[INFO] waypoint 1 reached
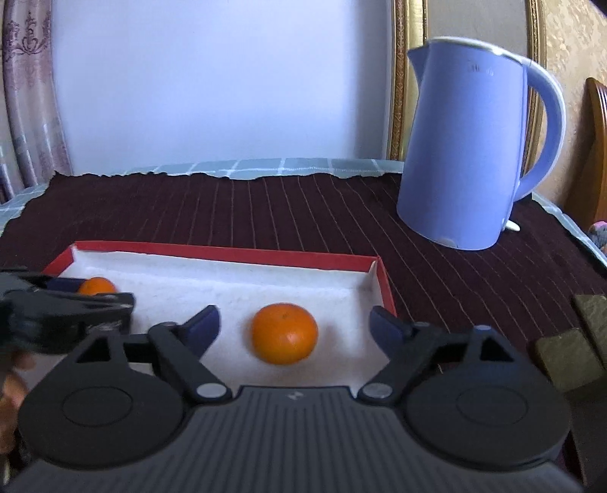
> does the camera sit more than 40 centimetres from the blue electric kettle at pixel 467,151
no
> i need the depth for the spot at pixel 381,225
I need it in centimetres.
~33.0 centimetres
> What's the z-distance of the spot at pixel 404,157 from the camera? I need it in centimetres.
~60.4 centimetres
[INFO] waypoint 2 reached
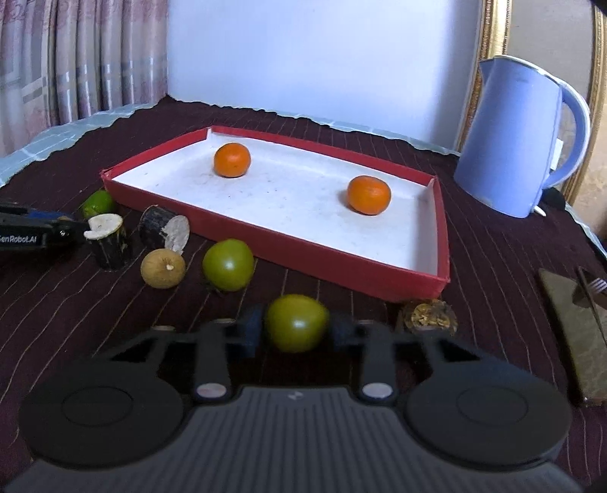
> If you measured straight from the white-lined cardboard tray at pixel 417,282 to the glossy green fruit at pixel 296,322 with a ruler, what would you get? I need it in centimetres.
~8.7 centimetres
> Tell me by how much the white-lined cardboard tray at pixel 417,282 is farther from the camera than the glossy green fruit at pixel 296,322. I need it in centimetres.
~4.1 centimetres
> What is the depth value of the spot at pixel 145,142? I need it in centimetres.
~42.2 centimetres
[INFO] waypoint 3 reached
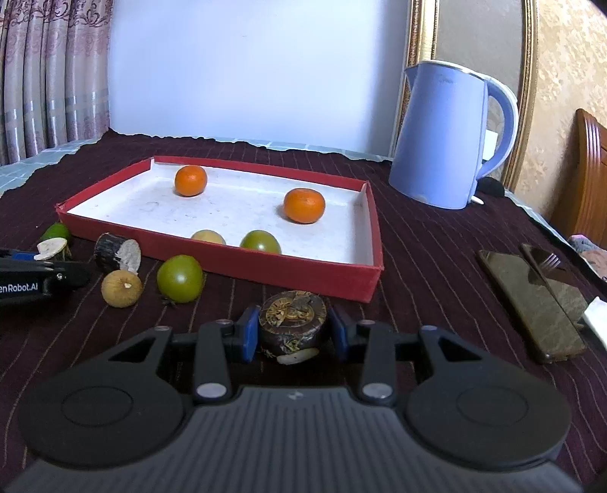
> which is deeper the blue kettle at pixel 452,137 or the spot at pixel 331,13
the spot at pixel 331,13
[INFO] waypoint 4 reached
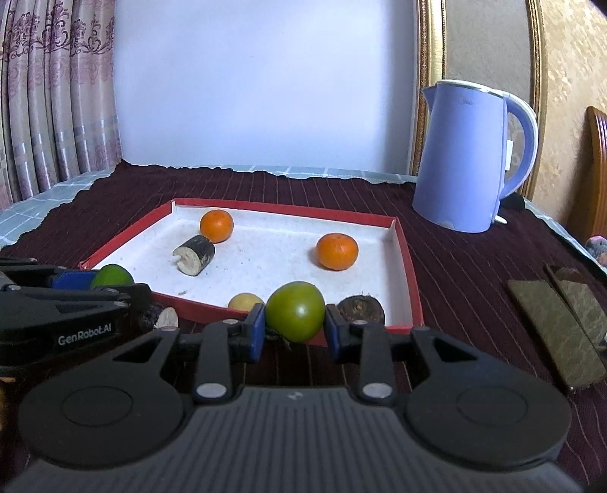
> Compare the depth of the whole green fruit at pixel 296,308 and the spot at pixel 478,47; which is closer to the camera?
the whole green fruit at pixel 296,308
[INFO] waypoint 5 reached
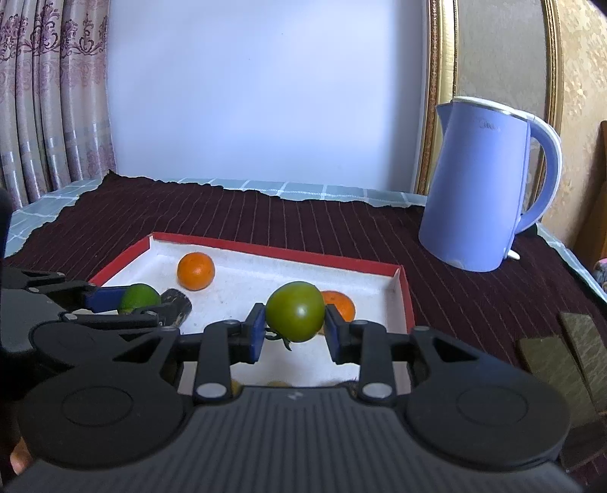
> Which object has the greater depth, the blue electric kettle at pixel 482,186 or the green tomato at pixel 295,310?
the blue electric kettle
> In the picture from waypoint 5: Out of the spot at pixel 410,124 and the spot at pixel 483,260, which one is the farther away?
the spot at pixel 410,124
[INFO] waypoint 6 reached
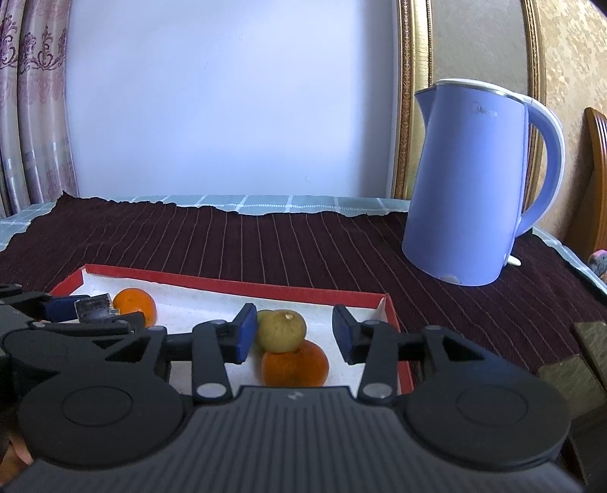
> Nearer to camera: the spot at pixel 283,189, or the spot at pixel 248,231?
the spot at pixel 248,231
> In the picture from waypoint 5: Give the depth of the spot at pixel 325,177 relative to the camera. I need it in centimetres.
~86.1 centimetres
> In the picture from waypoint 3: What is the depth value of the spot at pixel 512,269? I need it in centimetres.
~24.9 centimetres
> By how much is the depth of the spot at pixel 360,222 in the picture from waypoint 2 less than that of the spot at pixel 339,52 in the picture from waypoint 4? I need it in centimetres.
45.4 centimetres
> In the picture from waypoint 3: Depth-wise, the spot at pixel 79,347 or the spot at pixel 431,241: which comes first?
the spot at pixel 79,347
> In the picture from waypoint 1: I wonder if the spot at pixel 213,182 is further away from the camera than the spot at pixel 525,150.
no
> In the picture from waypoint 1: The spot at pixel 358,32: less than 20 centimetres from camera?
no
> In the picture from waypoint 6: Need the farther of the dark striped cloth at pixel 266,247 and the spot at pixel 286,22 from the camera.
the spot at pixel 286,22
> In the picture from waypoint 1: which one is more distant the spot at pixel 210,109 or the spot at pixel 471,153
the spot at pixel 210,109
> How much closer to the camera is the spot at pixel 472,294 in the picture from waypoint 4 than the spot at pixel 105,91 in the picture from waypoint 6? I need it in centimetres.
47.6 centimetres
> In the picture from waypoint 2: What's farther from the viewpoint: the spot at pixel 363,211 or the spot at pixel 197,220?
the spot at pixel 363,211
